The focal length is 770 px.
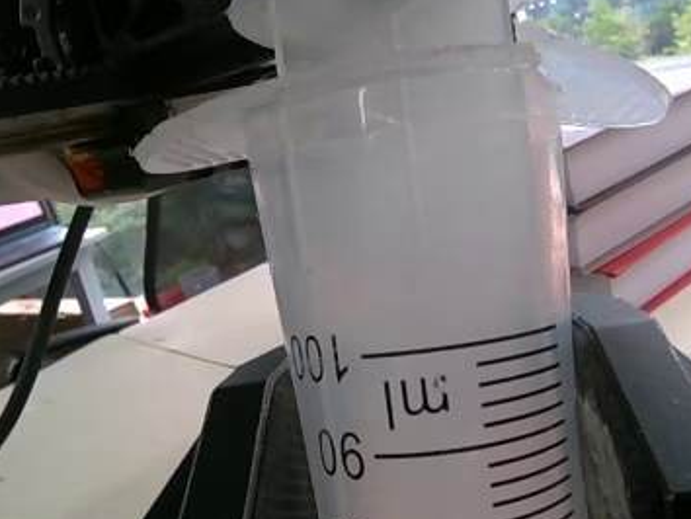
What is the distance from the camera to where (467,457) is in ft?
0.260

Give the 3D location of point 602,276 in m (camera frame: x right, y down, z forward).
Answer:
(0.150, 0.010, 0.452)

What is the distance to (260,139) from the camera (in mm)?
82

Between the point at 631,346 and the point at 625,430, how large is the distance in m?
0.012

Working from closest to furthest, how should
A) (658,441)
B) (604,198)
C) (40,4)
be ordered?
(658,441), (40,4), (604,198)

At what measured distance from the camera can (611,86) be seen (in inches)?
3.55

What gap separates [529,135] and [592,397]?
0.093 feet

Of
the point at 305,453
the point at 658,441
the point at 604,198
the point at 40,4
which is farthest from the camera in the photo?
the point at 604,198

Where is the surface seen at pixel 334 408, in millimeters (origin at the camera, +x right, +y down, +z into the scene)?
(-1, 16, 82)

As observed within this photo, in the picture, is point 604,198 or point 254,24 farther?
point 604,198

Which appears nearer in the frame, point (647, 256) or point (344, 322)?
point (344, 322)

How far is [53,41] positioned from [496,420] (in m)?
0.092

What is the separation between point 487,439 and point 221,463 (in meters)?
0.027

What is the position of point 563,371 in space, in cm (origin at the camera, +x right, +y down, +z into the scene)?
(2.3, 1.2, 8.2)

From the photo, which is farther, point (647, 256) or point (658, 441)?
point (647, 256)

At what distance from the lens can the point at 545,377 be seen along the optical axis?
81mm

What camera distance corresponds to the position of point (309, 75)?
0.078 meters

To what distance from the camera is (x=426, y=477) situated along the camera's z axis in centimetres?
8.0

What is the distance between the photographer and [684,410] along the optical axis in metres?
0.068

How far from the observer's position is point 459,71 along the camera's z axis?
0.254 ft

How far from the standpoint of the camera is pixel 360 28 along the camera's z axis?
81 millimetres

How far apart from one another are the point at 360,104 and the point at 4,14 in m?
0.078
